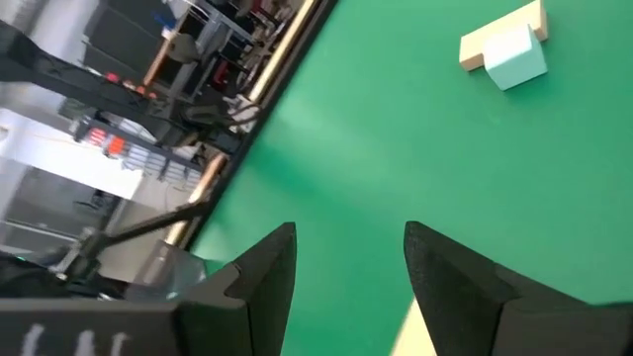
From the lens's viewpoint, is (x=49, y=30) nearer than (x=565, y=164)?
No

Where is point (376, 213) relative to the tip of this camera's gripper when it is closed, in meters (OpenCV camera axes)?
(0.043, 0.012, 0.182)

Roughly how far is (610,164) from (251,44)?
12.083 feet

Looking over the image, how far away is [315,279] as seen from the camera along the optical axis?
1.044ft

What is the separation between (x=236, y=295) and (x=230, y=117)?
59.0 cm

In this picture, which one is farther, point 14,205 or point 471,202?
point 14,205

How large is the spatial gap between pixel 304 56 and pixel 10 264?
503 millimetres

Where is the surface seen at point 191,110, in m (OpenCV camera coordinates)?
(-0.214, -0.118, 0.544)

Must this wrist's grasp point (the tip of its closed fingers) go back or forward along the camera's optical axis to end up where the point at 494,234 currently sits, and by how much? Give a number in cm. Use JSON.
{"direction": "forward", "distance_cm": 9.5}

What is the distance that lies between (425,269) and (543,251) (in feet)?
0.446

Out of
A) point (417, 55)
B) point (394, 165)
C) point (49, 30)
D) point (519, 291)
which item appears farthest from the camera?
point (49, 30)

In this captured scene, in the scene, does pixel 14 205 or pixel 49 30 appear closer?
pixel 49 30

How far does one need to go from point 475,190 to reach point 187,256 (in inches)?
17.85

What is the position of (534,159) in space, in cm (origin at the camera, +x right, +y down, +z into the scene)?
(14.0, -1.3, 20.4)

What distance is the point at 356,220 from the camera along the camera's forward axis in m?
0.308

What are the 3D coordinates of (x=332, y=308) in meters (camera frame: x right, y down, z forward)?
(0.014, 0.115, 0.285)

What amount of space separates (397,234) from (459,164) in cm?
7.4

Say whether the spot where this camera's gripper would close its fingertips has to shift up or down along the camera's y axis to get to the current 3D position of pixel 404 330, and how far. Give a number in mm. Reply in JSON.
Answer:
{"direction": "down", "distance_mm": 80}

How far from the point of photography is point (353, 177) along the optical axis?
13.24 inches

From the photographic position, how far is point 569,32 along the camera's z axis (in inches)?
8.69

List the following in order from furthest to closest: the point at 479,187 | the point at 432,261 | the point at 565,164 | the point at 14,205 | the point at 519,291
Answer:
the point at 14,205 → the point at 479,187 → the point at 565,164 → the point at 432,261 → the point at 519,291

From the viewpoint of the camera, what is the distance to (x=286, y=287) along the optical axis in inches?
3.41

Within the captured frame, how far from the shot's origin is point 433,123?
0.283m

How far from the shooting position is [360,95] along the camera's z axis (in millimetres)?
389

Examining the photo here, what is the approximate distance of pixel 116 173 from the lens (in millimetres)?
4169

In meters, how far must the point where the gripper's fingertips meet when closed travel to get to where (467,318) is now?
0.047

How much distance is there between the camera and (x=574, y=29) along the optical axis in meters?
0.219
